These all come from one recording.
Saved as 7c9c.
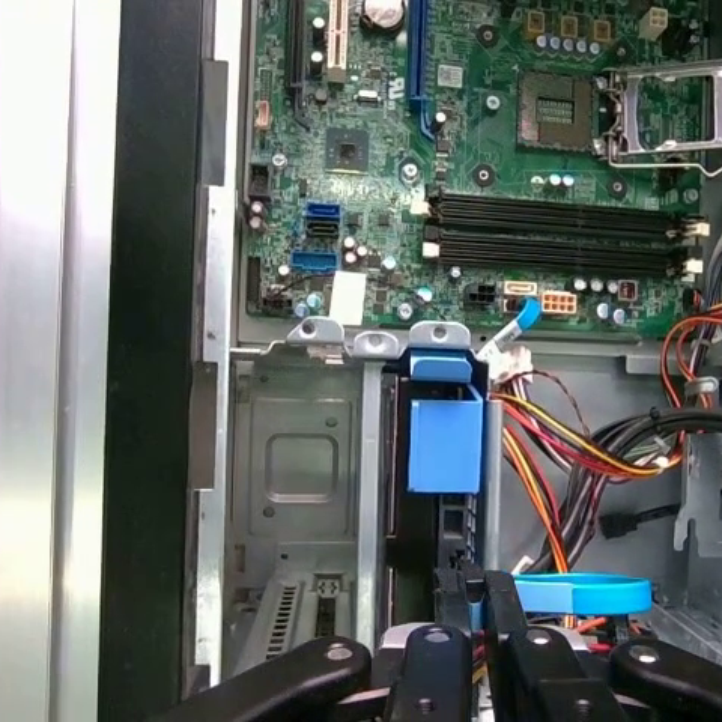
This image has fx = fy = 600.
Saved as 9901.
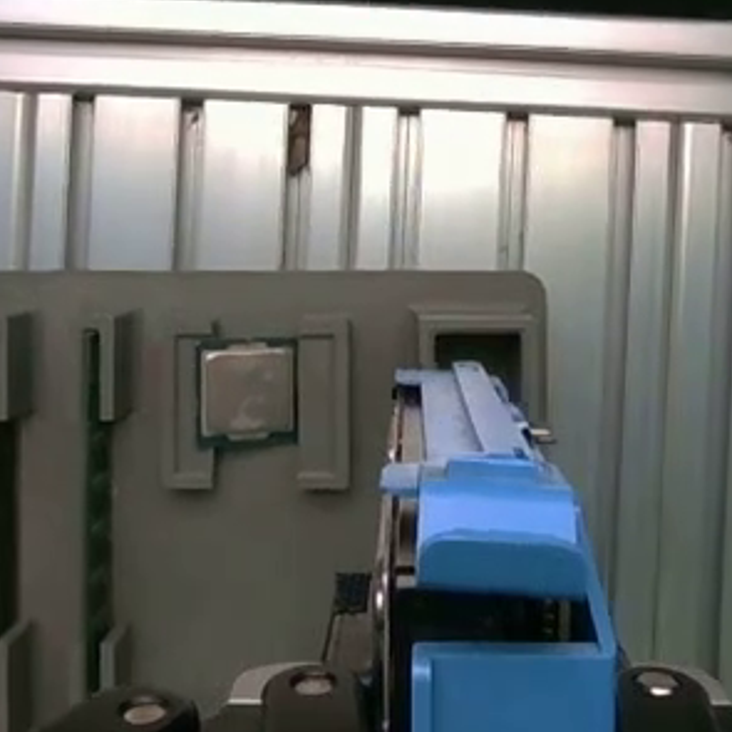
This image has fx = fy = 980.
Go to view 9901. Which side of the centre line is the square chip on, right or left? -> left
